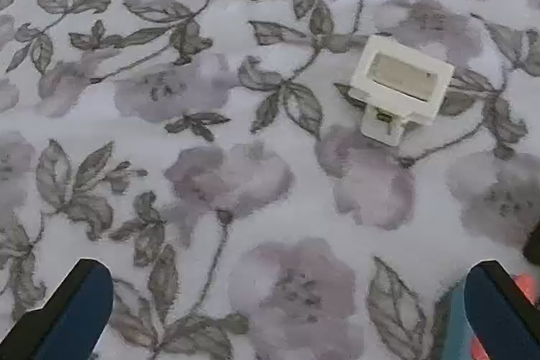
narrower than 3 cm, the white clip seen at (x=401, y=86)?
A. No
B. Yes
A
